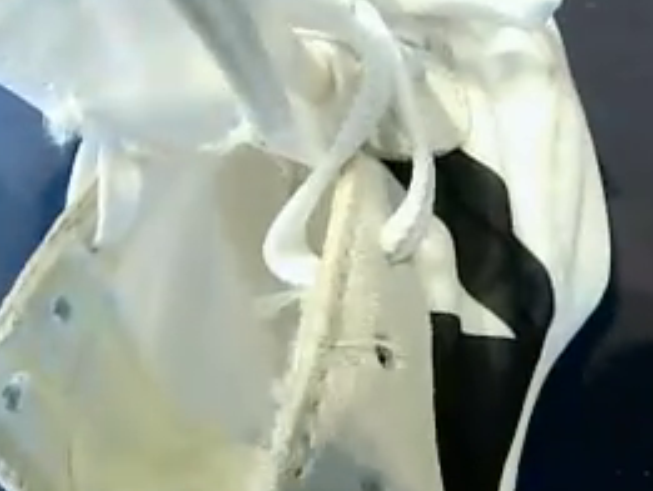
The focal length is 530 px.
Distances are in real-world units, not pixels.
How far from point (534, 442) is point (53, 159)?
0.40 m
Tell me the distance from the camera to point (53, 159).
0.39 m
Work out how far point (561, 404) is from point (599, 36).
0.15 m
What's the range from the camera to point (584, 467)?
0.15 m
